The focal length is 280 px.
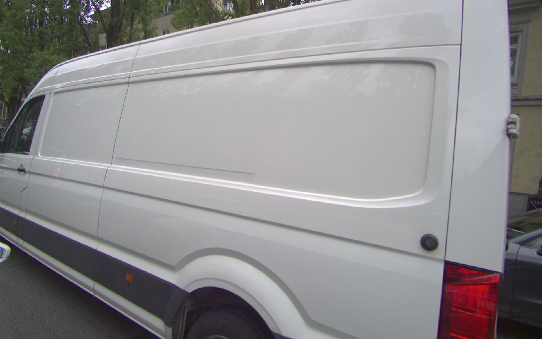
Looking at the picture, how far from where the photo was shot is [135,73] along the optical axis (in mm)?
2369

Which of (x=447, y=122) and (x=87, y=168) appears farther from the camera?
(x=87, y=168)

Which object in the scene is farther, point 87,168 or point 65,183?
point 65,183

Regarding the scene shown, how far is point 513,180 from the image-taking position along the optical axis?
1.05m

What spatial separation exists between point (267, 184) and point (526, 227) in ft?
3.68

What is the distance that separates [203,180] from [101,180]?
43.2 inches

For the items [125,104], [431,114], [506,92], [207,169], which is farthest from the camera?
[125,104]

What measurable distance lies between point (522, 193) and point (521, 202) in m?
0.03

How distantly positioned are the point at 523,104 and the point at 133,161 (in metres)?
2.35

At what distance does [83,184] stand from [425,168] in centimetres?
272

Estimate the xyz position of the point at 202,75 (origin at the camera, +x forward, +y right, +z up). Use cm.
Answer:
(186, -47, 65)

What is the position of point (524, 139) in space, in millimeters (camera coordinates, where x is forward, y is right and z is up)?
(1067, 968, 139)

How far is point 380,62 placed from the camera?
109 centimetres

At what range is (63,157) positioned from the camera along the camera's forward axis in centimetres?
280

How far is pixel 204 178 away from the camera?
1.68 metres

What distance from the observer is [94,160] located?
2.49 metres

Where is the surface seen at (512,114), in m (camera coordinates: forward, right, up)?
(1.03, 0.89, 0.22)

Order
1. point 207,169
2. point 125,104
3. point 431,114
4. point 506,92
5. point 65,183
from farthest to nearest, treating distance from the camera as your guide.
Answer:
point 65,183
point 125,104
point 207,169
point 506,92
point 431,114

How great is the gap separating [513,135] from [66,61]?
403 cm

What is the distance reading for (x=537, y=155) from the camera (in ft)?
3.53

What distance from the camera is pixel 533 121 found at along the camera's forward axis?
108 centimetres

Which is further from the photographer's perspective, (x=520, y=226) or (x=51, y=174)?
(x=51, y=174)

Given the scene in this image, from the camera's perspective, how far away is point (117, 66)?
2.56 metres
